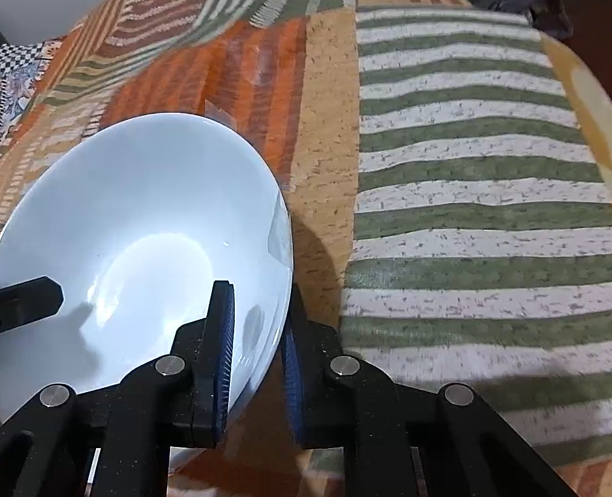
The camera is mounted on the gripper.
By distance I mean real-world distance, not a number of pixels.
[request] I want to know how far the spot at x=126, y=75 is from the spot at x=265, y=440. Reply in plain English.
[reply] Roughly 39.1 cm in a straight line.
[request] Could you estimate how much farther the spot at x=126, y=75 is from the camera than the spot at x=494, y=392? Reply in plain English.
[reply] That's about 23.7 cm.
[request] Estimate how far from the lens the spot at x=373, y=381 is. Reply in plain English.
[reply] 7.9 cm.
[request] How far apart are the spot at x=373, y=381 and the spot at x=354, y=125 in real space, point to point? Reply in plain English.
[reply] Roughly 14.4 cm in a straight line.
[request] Depth of the spot at x=520, y=143 from the viewer? Reply in plain English.
[reply] I'd say 15.5 cm.
[request] How much more remote from the camera is the spot at x=354, y=125 than the spot at x=554, y=206? Reply in plain English.
[reply] Estimated 5.1 cm.
[request] How far is the spot at x=265, y=440 from where the picture was taken? Reply in plain English.
[reply] The depth is 12.5 cm.
